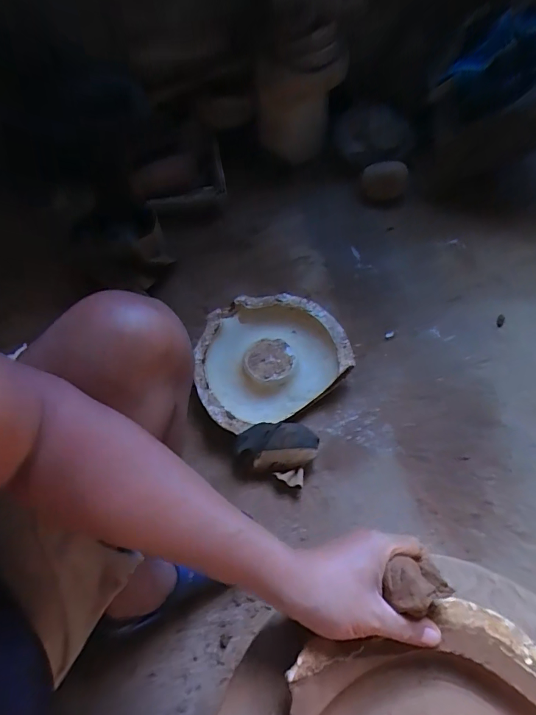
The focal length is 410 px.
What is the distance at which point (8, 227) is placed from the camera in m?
0.933

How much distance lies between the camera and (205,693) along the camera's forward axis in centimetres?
60.8

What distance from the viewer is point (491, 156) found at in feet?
3.124

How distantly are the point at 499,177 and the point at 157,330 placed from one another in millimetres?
1004

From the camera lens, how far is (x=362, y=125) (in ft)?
3.287

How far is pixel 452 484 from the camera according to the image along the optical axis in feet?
2.381

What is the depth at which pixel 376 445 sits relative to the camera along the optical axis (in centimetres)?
76.2

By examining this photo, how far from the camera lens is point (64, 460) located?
0.312 meters

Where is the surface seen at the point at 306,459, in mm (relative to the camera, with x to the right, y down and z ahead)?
(67, 177, 714)

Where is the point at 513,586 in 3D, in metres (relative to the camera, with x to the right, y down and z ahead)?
(0.243, 0.227, 0.409)

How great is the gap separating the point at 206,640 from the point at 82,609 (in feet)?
1.011

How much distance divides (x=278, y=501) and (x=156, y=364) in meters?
0.465

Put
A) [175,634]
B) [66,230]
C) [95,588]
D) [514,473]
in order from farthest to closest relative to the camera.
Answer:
[66,230] → [514,473] → [175,634] → [95,588]

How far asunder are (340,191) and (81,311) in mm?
843

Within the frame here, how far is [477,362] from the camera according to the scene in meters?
0.831

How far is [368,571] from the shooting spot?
0.345 m

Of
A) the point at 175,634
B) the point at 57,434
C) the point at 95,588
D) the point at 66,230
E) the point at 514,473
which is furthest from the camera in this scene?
the point at 66,230

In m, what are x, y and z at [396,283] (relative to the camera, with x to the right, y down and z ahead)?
(0.290, -0.165, 0.928)

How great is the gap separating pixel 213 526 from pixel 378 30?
98.9 centimetres

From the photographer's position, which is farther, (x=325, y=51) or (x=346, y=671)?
(x=325, y=51)

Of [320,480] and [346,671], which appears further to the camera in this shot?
[320,480]

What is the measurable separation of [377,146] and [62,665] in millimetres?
1134

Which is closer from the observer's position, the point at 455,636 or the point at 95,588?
the point at 455,636
